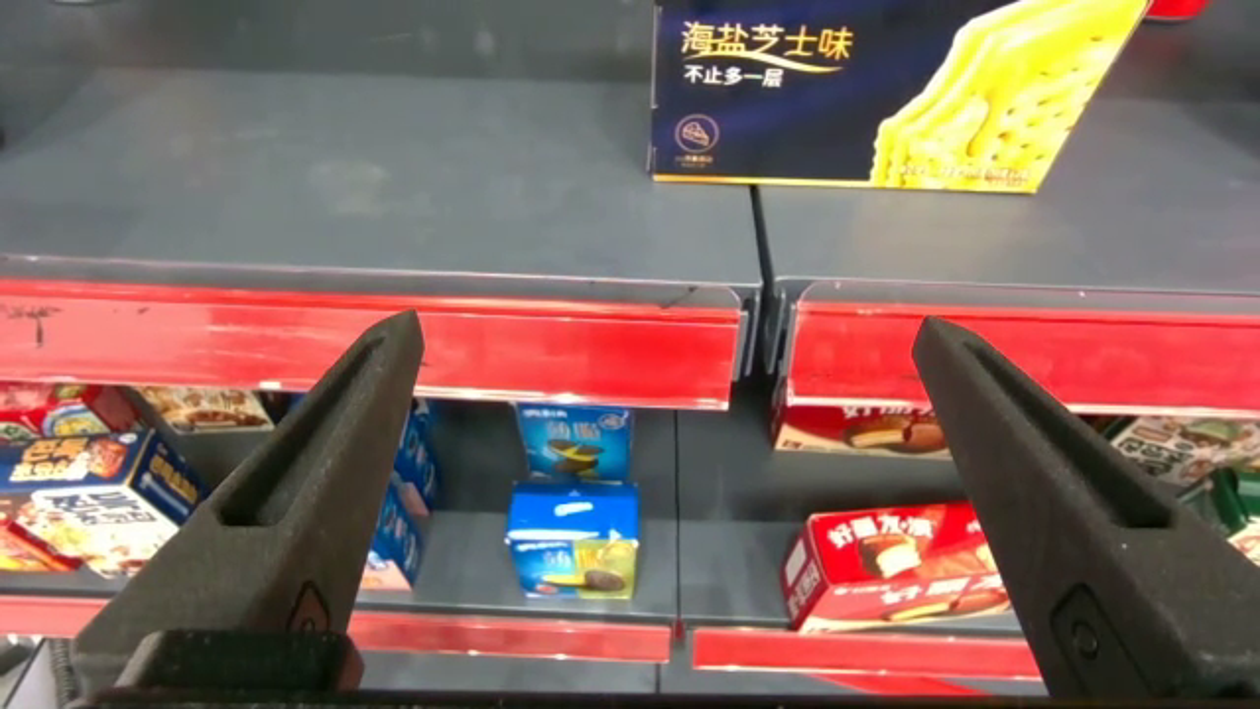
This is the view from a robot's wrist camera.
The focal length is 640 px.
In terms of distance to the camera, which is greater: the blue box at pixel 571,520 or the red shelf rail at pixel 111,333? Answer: the blue box
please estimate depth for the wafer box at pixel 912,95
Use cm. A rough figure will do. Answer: 24cm
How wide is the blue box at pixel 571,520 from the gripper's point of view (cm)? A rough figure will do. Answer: 10cm
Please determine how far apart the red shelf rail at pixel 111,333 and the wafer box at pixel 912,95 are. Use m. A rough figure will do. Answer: 0.31m
